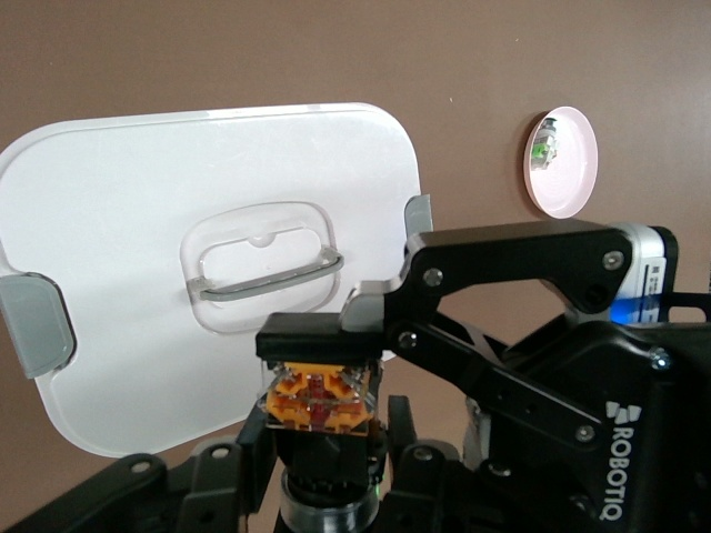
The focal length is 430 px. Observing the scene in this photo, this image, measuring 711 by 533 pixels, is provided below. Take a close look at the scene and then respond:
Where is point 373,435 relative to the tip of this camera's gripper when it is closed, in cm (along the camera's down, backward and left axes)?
(-0.9, 2.5, -1.5)

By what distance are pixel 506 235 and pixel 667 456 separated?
0.082m

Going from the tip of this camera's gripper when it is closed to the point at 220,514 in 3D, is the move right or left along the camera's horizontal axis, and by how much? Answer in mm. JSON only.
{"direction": "left", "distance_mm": 17}

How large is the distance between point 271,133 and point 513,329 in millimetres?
556

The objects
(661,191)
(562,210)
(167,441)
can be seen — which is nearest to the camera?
(167,441)

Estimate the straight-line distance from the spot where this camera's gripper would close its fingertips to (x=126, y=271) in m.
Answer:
0.202

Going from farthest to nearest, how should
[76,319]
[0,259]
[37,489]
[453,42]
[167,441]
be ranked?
[453,42]
[37,489]
[167,441]
[76,319]
[0,259]

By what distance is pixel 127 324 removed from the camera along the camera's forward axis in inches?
11.52

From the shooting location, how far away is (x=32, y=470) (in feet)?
1.333

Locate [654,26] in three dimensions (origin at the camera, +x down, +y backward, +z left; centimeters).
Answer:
(-47.3, -82.4, -57.0)

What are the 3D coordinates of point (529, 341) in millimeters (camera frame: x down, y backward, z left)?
(23, -142, -57)

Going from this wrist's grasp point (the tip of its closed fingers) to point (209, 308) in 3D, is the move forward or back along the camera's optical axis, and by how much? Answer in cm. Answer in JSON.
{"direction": "forward", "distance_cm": 15.6}

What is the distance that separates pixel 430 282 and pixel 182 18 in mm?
435

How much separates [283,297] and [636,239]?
26.7cm

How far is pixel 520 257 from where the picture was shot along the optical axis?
0.121 meters

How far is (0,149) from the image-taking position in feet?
1.192

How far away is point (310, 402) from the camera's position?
134mm

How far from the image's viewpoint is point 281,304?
34.9 centimetres

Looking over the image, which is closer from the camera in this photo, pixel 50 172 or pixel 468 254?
pixel 468 254

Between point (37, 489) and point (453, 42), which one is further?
point (453, 42)

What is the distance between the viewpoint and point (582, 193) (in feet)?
2.484

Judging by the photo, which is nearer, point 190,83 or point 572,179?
point 190,83

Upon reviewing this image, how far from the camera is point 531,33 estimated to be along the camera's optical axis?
25.99 inches

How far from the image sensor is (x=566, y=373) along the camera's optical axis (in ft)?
0.415

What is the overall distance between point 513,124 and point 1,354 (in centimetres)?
69.8

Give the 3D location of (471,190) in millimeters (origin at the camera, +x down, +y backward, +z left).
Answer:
(-120, -640, -167)

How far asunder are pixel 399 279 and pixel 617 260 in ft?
0.204
